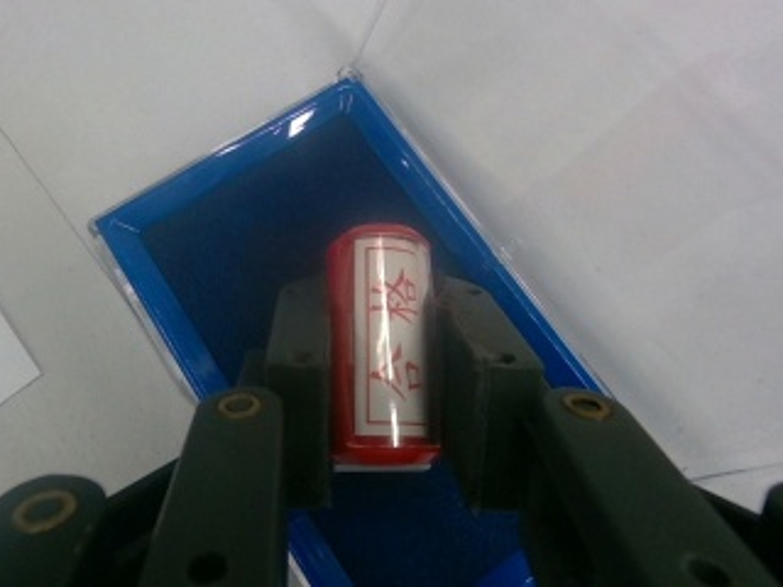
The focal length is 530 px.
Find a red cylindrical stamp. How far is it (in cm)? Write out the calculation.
Position in the image: (378, 258)
Opposite edges: (377, 225), (385, 465)
Size in pixels = √((385 - 377)² + (465 - 225)²) = 240 px
True size ≈ 4.0 cm
Distance = focal length × true size / size in pixels = 530 × 4.0 / 240 = 8.8 cm
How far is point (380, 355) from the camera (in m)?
0.088
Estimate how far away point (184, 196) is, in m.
0.140
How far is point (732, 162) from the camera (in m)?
0.163
